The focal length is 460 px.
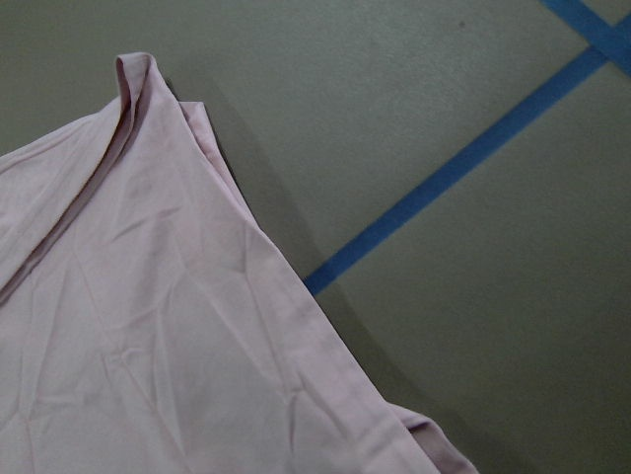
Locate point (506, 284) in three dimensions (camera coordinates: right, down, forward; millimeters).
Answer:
(78, 20, 188)

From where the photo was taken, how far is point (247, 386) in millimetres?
222

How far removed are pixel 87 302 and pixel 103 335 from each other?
0.076 feet

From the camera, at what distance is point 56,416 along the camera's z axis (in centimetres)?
26.6

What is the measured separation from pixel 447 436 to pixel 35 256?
10.45 inches

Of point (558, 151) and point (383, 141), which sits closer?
point (558, 151)

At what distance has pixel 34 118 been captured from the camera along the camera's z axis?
31.3 centimetres

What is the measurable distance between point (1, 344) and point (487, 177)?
12.10 inches

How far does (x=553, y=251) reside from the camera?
0.600 feet

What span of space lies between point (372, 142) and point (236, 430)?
0.504 feet

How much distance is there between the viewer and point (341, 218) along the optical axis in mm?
218

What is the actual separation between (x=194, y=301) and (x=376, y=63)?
0.497 feet

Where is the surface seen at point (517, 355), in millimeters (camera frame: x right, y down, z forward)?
(80, 48, 183)

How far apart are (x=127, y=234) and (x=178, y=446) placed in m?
0.119

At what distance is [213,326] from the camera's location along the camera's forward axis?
23.2 cm

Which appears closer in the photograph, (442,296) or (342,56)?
(442,296)

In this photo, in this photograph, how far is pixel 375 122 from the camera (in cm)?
21.9

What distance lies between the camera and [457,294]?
0.194 meters

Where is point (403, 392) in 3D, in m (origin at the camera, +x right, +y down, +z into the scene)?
(0.037, 0.068, 0.196)

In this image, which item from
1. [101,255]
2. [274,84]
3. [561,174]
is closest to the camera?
[561,174]

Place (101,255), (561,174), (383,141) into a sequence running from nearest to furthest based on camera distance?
(561,174) < (383,141) < (101,255)

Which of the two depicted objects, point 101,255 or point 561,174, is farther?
point 101,255

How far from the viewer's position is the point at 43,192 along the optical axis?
29.7 cm
